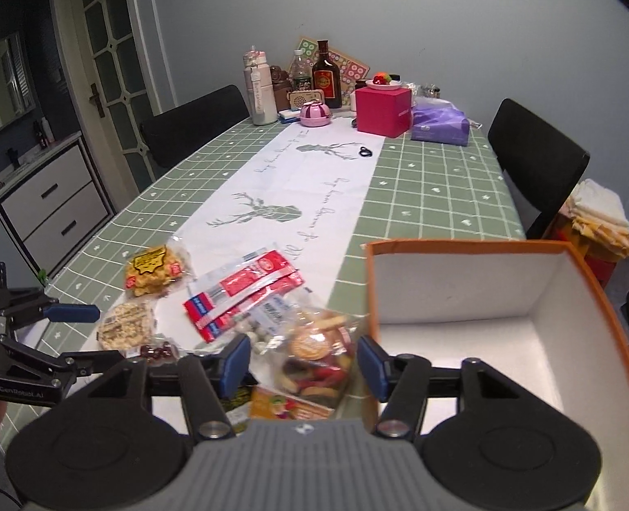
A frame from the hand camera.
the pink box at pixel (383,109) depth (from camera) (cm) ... 69.9
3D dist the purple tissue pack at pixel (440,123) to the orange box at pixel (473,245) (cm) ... 55.9
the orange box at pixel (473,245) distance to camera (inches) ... 9.4
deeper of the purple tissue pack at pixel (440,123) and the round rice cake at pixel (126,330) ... purple tissue pack
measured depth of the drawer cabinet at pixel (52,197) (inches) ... 54.7
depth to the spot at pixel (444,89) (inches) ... 33.9
